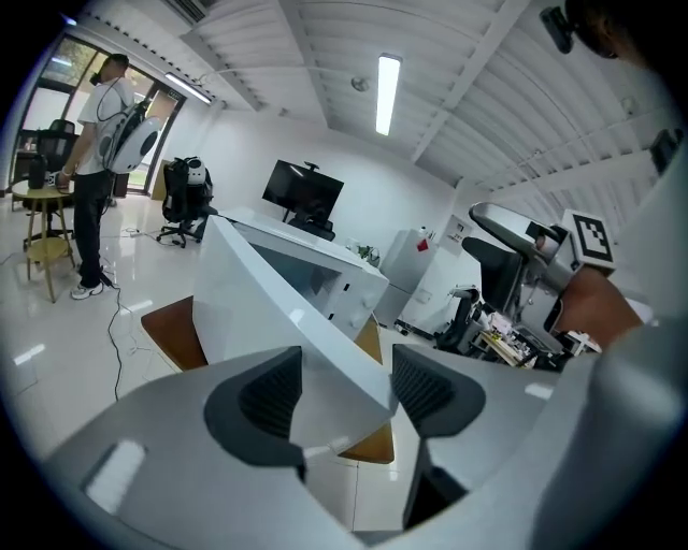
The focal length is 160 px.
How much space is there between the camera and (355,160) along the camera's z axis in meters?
2.52

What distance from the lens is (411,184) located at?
2551 millimetres

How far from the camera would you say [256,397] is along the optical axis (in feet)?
0.17

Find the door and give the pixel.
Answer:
(269, 313)

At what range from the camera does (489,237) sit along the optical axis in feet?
7.58

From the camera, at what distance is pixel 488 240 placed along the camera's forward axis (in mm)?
2320

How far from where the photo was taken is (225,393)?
42 mm

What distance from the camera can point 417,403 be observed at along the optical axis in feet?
0.21
